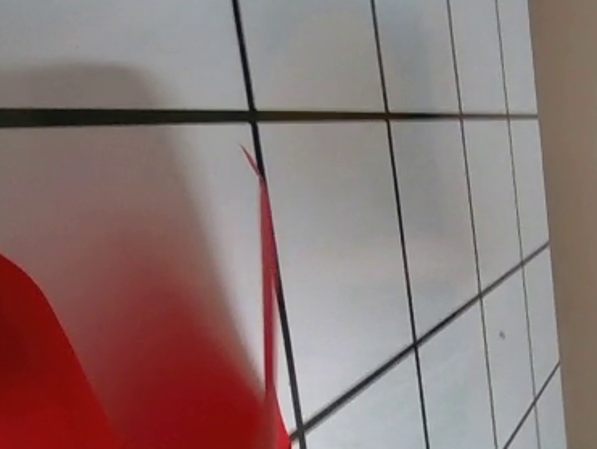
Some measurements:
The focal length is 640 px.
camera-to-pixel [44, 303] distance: 124 millimeters
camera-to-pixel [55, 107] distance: 133 millimeters
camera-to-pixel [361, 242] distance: 250 millimeters
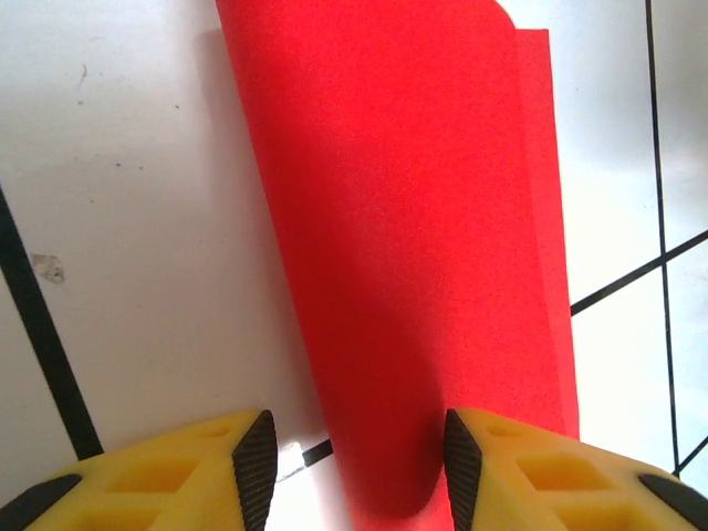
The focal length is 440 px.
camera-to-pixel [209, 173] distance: 83 millimeters
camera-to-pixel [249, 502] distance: 79 millimeters
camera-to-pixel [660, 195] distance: 169 millimeters
